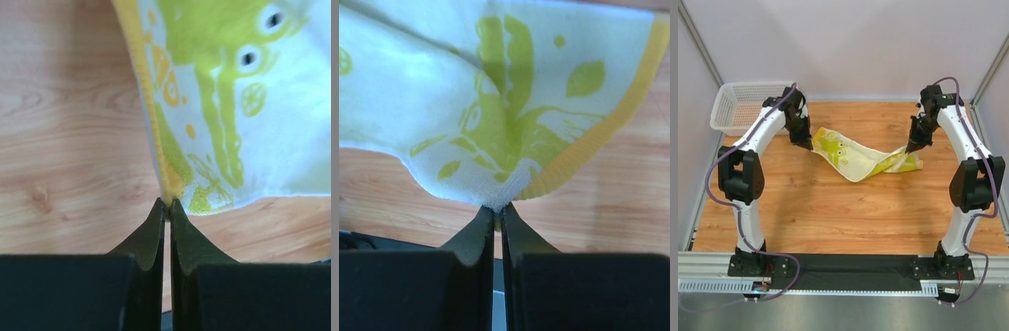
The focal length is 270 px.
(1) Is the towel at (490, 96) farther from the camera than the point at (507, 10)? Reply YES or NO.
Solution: YES.
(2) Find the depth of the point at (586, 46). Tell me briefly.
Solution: About 0.214 m.
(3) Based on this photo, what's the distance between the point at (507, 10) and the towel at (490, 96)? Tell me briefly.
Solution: Straight line: 0.072 m.
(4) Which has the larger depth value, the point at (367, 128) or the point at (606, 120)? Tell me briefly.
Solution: The point at (367, 128).
